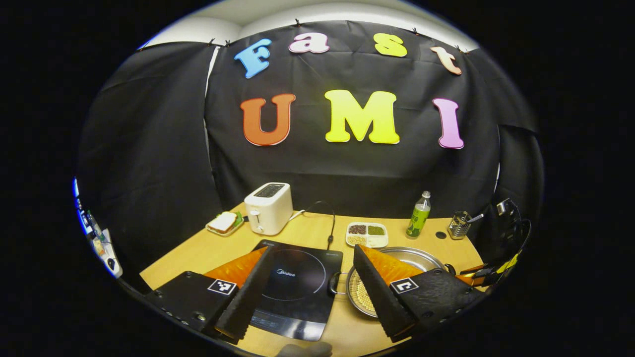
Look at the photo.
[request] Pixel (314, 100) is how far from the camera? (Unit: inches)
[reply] Somewhere near 25.0 inches.
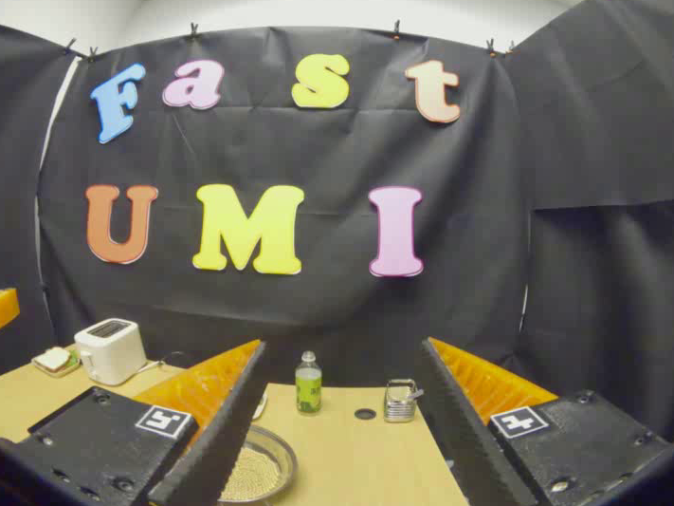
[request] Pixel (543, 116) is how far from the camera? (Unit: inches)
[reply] Somewhere near 30.3 inches.
